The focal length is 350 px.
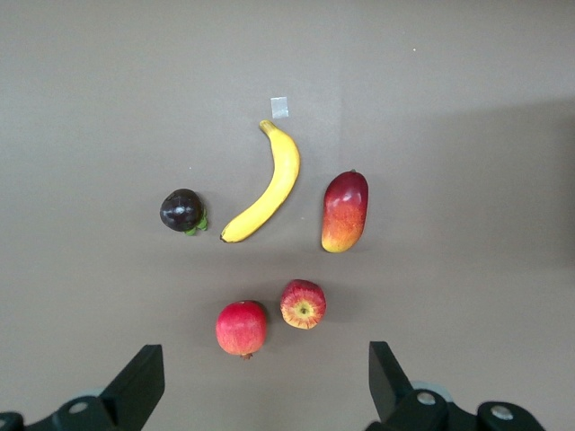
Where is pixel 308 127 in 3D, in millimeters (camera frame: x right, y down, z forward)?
(28, -138, 524)

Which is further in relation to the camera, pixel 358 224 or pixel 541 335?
pixel 541 335

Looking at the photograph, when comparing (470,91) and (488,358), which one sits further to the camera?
(488,358)

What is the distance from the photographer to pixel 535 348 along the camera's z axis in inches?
22.60

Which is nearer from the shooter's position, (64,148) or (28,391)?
(64,148)

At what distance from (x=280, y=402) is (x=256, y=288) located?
206 mm

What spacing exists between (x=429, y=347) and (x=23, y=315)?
26.34 inches

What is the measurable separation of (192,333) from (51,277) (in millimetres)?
243

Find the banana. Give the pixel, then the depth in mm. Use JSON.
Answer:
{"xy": [283, 178], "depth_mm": 500}

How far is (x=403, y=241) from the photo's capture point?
0.548 metres

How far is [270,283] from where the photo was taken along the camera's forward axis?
21.95 inches

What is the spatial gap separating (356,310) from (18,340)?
558 mm

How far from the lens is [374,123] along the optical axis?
52.3cm

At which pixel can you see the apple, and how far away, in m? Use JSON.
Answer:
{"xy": [304, 303], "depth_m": 0.495}

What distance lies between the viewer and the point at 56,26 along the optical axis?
501 millimetres

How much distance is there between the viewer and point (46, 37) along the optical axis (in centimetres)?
50.3

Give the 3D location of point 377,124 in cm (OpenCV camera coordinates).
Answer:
(13.2, -14.3, 52.4)

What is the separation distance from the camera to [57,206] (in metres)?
0.538

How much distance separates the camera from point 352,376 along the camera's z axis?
582mm
